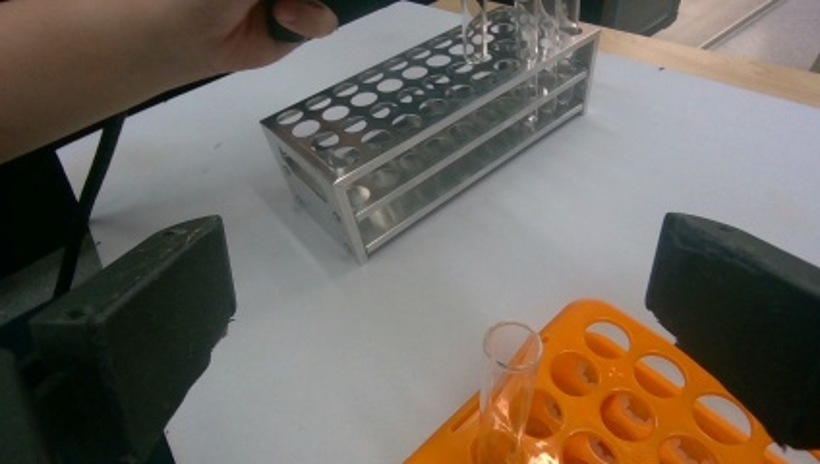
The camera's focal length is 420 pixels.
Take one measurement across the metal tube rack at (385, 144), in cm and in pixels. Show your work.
Physical span ≈ 11.9 cm
Opposite edges: (414, 48), (479, 178)
Span in the image = sqrt((479 - 414)^2 + (178 - 48)^2) = 145 px
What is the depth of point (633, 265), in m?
0.25
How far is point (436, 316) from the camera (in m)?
0.25
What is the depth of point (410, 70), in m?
0.31
